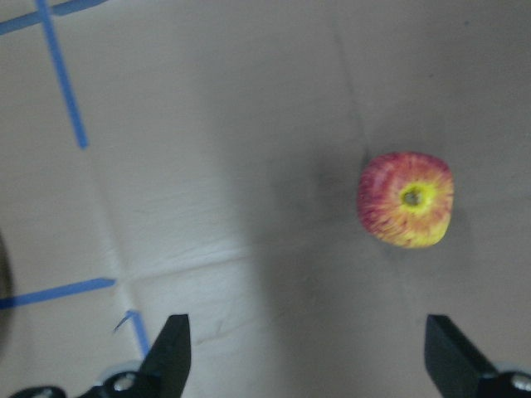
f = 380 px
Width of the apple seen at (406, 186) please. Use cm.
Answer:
Roughly 6.8 cm.
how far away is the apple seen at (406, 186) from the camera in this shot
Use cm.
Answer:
About 27.7 cm from the camera.
